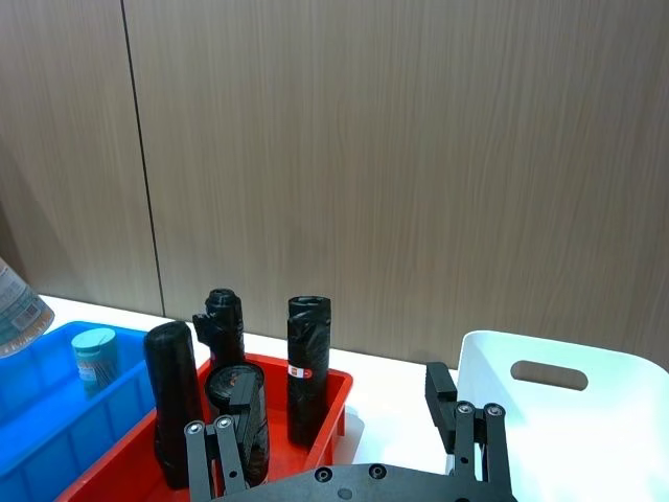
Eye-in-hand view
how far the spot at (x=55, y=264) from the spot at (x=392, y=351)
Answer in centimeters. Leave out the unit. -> 66.0
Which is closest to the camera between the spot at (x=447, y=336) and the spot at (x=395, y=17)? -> spot at (x=395, y=17)
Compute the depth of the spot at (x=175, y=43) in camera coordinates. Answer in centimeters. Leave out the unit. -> 58.4
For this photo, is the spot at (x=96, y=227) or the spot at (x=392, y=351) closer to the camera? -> spot at (x=392, y=351)
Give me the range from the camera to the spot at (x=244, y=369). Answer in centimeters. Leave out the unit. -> 26.7
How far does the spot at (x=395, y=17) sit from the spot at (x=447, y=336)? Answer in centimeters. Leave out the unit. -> 42.5
